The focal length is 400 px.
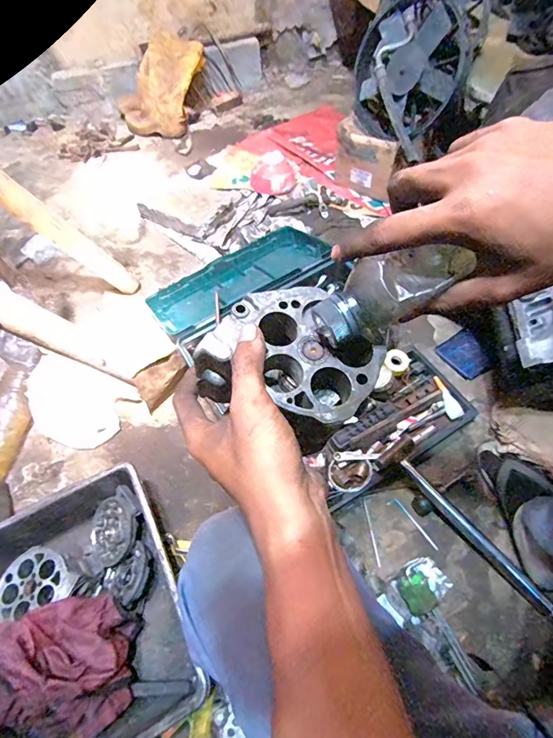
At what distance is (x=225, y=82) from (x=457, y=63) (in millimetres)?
938

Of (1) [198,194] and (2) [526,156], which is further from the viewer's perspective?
(1) [198,194]

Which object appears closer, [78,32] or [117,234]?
[117,234]

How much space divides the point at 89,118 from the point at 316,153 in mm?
950

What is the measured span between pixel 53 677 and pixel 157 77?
171.8 centimetres

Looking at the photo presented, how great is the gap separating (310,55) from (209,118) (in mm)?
505

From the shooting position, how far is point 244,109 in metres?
1.55

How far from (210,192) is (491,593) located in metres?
1.24

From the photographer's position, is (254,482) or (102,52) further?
(102,52)

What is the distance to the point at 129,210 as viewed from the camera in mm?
1315

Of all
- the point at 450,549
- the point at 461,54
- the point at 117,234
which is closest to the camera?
the point at 450,549

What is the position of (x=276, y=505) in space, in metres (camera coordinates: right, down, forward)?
(0.000, 0.078, 0.232)

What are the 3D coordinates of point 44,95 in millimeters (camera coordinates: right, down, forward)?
(-892, -1052, 1557)

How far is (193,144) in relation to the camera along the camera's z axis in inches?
57.44

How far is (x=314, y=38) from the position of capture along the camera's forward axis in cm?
160.1

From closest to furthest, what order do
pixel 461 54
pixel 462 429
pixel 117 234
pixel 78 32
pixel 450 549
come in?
pixel 450 549 < pixel 462 429 < pixel 461 54 < pixel 117 234 < pixel 78 32

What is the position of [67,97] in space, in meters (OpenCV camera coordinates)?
(-0.813, -1.056, 1.577)

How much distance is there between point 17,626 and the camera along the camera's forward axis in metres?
0.57

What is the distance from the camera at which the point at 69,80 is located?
1550mm

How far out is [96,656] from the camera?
57.5 cm

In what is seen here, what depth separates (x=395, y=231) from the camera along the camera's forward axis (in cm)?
23.5

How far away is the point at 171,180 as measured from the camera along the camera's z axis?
136.7cm

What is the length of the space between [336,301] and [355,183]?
1121mm
